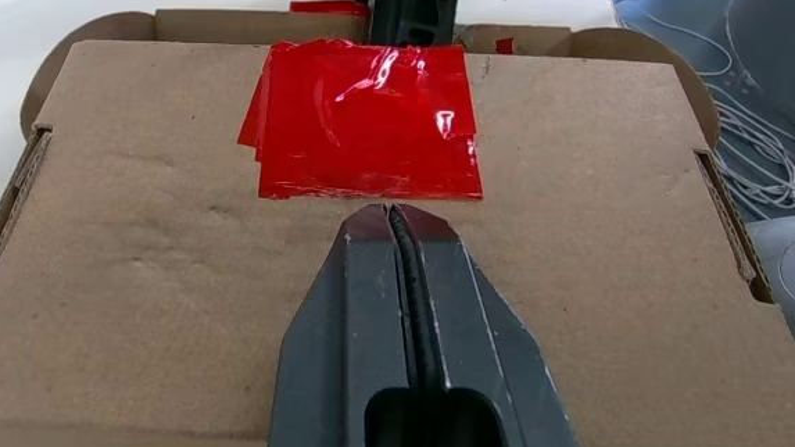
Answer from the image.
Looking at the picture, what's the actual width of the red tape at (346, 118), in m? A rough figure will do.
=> 0.05 m, roughly.
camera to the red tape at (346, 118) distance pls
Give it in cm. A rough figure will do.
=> Roughly 12 cm from the viewpoint.
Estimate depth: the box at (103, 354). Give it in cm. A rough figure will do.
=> Its depth is about 9 cm.
